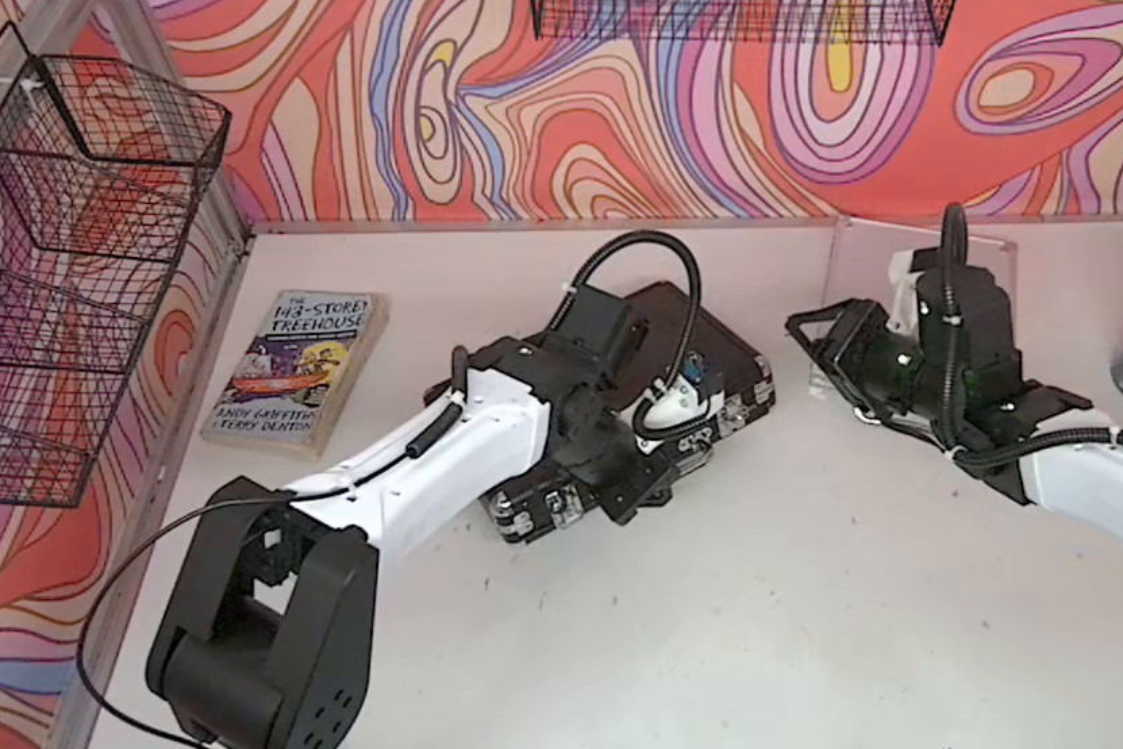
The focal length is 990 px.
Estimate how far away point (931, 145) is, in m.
1.18
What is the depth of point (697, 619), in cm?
91.2
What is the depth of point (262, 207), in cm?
123.5
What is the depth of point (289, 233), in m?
1.24
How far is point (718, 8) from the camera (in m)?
1.05
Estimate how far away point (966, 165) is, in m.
1.20
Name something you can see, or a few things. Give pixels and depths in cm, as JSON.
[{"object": "black poker set case", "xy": [700, 377], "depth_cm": 80.8}, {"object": "treehouse paperback book", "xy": [303, 364], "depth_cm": 105.4}]
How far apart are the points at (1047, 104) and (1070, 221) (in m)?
0.18
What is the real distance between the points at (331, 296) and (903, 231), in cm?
65.5
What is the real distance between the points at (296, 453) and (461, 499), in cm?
48.3
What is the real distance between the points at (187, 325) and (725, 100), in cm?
68.0
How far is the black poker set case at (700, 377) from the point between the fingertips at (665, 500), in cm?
14.4
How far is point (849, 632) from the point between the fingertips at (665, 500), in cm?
20.9
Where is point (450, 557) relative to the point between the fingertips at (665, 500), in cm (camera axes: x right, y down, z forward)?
-20.7, 6.6, 6.5
